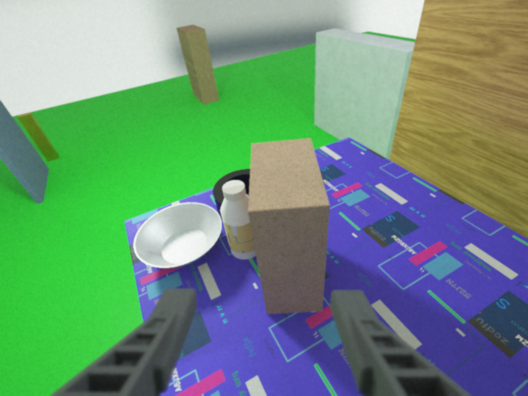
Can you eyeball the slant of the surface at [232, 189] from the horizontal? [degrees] 0
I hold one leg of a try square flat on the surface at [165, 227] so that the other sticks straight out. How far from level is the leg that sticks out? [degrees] 46
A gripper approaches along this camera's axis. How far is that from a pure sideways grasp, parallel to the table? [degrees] 40
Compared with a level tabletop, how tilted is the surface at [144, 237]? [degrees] 51
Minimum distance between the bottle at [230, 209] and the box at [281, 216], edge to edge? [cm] 0.7
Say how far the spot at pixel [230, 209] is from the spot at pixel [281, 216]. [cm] 14.2
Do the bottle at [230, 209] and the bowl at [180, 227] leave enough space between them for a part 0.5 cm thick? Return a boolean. True
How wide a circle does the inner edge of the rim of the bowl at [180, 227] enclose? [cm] 13.4
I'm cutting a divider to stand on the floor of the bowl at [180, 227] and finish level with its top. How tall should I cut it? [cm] 3.3
